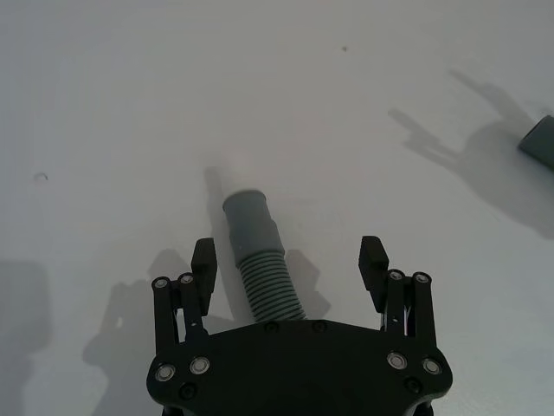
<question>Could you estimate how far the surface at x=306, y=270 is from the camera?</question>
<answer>19 cm.</answer>
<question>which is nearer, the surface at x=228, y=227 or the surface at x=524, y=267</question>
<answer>The surface at x=228, y=227.</answer>
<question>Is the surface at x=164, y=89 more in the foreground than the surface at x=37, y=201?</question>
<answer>No.</answer>
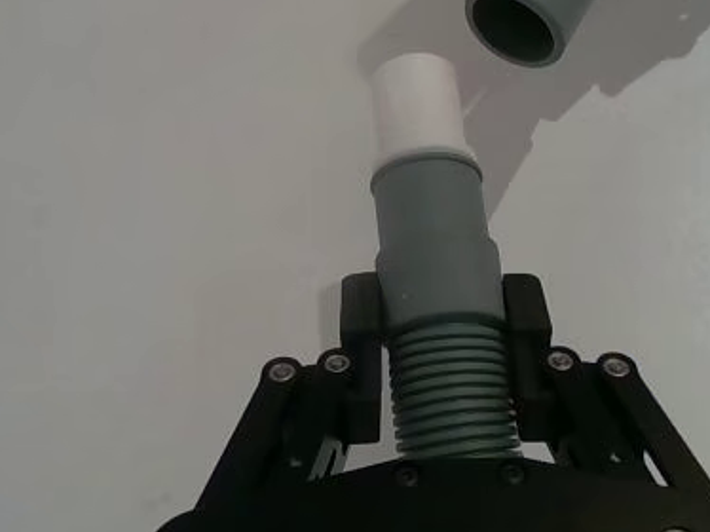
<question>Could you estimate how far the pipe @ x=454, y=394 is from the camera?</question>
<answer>14 cm.</answer>
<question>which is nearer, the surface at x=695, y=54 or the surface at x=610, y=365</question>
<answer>The surface at x=610, y=365.</answer>
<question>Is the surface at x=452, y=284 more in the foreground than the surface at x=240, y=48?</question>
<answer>Yes.</answer>
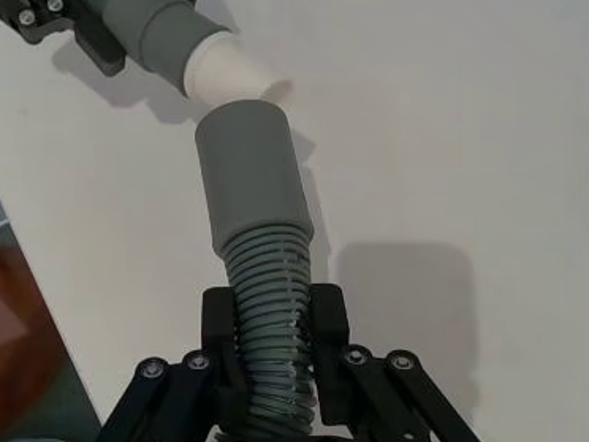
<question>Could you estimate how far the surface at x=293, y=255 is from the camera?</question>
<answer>17 cm.</answer>
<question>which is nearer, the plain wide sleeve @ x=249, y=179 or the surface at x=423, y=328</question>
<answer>The plain wide sleeve @ x=249, y=179.</answer>
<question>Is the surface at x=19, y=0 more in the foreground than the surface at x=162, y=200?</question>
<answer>Yes.</answer>
